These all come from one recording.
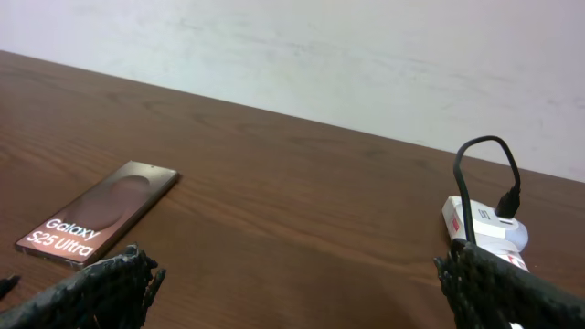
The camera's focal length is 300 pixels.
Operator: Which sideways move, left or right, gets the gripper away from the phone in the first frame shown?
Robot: right
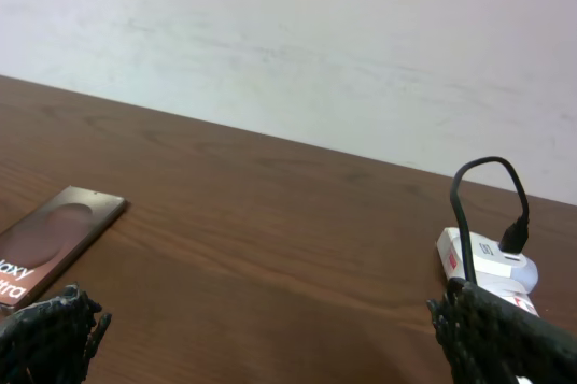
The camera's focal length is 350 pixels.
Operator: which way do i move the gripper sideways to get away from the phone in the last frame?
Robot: right
